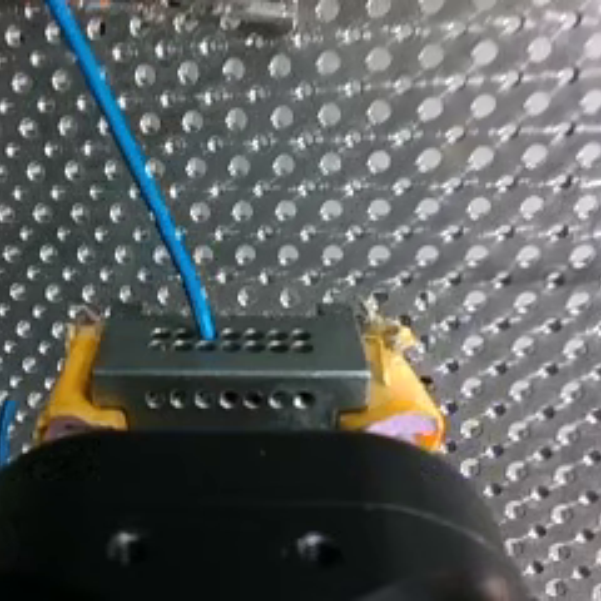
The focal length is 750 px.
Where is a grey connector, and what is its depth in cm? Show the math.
Pixel: (201, 389)
Opposite edges: (93, 377), (368, 369)
Size in pixels = √((368 - 93)² + (377 - 369)²) = 275 px
Physical size ≈ 4.2 cm
Depth = focal length · physical size / size in pixels = 750 · 4.2 / 275 = 11.5 cm
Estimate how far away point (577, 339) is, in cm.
31.4
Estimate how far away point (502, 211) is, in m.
0.308
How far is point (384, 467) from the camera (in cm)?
8.6
